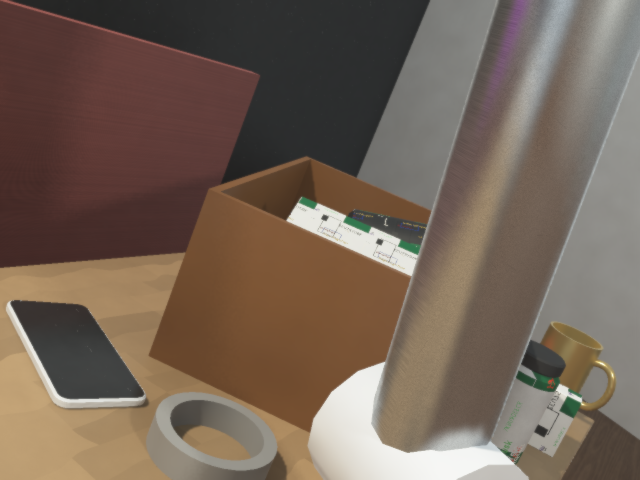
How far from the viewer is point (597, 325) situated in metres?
3.443

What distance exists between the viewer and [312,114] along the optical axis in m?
4.423

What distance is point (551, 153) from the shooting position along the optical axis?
31.8 centimetres

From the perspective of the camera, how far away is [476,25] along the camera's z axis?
4.245m

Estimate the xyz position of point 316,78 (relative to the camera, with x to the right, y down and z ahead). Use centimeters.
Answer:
(-2.1, -97.4, 432.5)

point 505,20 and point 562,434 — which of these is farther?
point 562,434

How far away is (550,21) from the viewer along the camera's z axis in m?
0.303

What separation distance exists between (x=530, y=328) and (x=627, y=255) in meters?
3.302

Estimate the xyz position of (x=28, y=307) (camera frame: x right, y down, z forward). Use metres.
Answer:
(-0.264, 0.061, 0.649)

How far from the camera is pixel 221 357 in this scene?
65.3 cm

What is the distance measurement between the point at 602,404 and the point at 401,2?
12.808 ft

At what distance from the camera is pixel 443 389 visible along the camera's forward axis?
362mm

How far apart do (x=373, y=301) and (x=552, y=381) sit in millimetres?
223

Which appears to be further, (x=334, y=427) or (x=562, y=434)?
(x=562, y=434)

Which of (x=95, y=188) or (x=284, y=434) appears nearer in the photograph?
(x=284, y=434)

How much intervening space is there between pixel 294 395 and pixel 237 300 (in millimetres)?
100

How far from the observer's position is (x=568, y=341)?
909 mm
